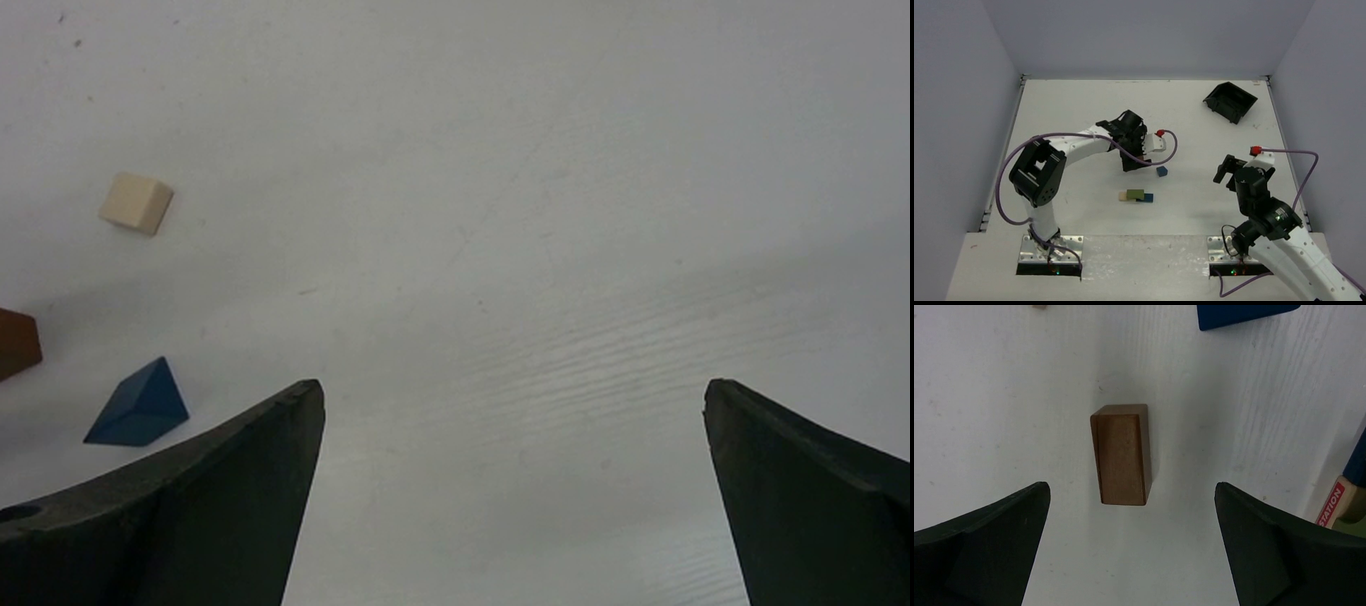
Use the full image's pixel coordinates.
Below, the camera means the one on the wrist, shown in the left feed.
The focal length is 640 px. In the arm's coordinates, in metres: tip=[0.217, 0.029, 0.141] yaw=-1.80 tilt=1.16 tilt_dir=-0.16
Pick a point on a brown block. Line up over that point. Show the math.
Brown block: pixel (12, 344)
Where the gripper would land: (574, 433)
Error right in the picture ≈ -0.297 m
Error up in the picture ≈ 0.048 m
Picture right, in the arm's axes = (cos(yaw), sin(yaw)) = (cos(-1.80), sin(-1.80)) = (-0.227, -0.974)
Picture up, in the arm's axes = (-sin(yaw), cos(yaw)) = (0.974, -0.227)
Move = error right × picture right + error up × picture up = -0.297 × (-0.227, -0.974) + 0.048 × (0.974, -0.227) = (0.114, 0.278) m
Goal = tip + move = (0.217, 0.029) + (0.114, 0.278) = (0.331, 0.307) m
Distance to move = √(0.114² + 0.278²) = 0.300 m
Lined up before the move (within 0.02 m)? 0.300 ≥ 0.02, so no
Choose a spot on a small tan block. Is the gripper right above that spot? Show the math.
Small tan block: pixel (138, 203)
Where the gripper would land: (574, 433)
Error right in the picture ≈ -0.239 m
Error up in the picture ≈ 0.128 m
Picture right, in the arm's axes = (cos(yaw), sin(yaw)) = (cos(-1.80), sin(-1.80)) = (-0.227, -0.974)
Picture up, in the arm's axes = (-sin(yaw), cos(yaw)) = (0.974, -0.227)
Move = error right × picture right + error up × picture up = -0.239 × (-0.227, -0.974) + 0.128 × (0.974, -0.227) = (0.179, 0.204) m
Goal = tip + move = (0.217, 0.029) + (0.179, 0.204) = (0.396, 0.233) m
Distance to move = √(0.179² + 0.204²) = 0.271 m
Lined up (within 0.02 m)? 0.271 ≥ 0.02, so no
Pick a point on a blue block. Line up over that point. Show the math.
Blue block: pixel (138, 404)
Where the gripper would land: (574, 433)
Error right in the picture ≈ -0.206 m
Error up in the picture ≈ 0.013 m
Picture right, in the arm's axes = (cos(yaw), sin(yaw)) = (cos(-1.80), sin(-1.80)) = (-0.227, -0.974)
Picture up, in the arm's axes = (-sin(yaw), cos(yaw)) = (0.974, -0.227)
Move = error right × picture right + error up × picture up = -0.206 × (-0.227, -0.974) + 0.013 × (0.974, -0.227) = (0.059, 0.198) m
Goal = tip + move = (0.217, 0.029) + (0.059, 0.198) = (0.276, 0.227) m
Distance to move = √(0.059² + 0.198²) = 0.207 m
Lined up before the move (within 0.02 m)? 0.207 ≥ 0.02, so no
